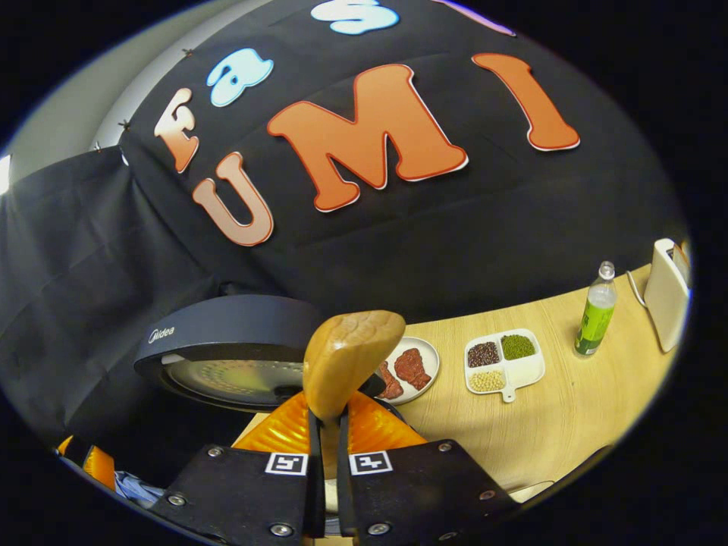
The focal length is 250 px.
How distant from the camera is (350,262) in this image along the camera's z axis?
2.006 feet

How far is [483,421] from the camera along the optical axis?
0.977 ft

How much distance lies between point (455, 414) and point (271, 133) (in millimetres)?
744

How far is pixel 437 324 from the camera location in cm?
60.5

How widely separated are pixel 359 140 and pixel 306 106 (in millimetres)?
151

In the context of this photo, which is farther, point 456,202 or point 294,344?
point 456,202

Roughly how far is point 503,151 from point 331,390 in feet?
1.779

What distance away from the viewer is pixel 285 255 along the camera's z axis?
0.618 m

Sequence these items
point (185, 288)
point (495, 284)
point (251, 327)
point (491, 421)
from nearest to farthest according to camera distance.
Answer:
point (251, 327)
point (491, 421)
point (495, 284)
point (185, 288)

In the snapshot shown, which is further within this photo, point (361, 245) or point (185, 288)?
point (185, 288)

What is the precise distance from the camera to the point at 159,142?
46.5 cm

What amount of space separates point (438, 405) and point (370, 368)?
0.392 m

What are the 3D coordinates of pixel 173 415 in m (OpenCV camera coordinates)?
(-0.682, 0.618, 0.537)

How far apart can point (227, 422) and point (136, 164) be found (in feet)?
4.207

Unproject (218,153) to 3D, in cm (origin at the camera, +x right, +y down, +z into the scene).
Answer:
(-35.4, -35.6, 46.8)

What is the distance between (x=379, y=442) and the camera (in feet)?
0.258

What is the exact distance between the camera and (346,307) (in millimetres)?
690

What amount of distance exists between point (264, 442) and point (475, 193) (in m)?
0.543

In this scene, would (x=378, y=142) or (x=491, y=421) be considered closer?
(x=491, y=421)

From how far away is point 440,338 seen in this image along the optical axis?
555 millimetres

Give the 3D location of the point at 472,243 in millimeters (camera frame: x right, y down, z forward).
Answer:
(251, -75, 514)

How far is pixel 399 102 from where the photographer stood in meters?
0.377

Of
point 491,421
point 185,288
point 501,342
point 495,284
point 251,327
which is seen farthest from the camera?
point 185,288
